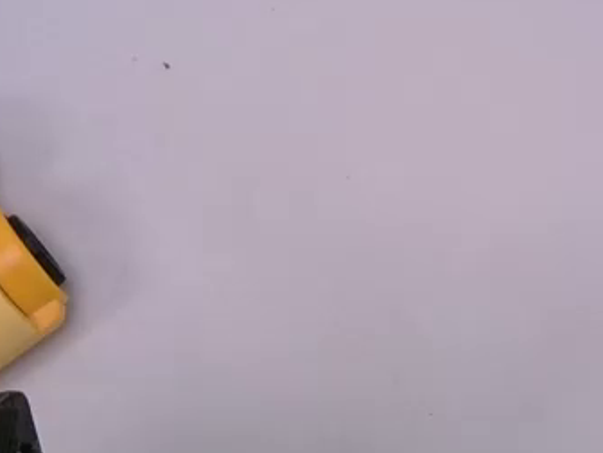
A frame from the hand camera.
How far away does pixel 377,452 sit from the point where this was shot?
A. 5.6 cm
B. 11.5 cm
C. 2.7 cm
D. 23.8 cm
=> D
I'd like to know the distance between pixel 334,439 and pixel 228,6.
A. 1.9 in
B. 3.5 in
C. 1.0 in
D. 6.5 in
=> D
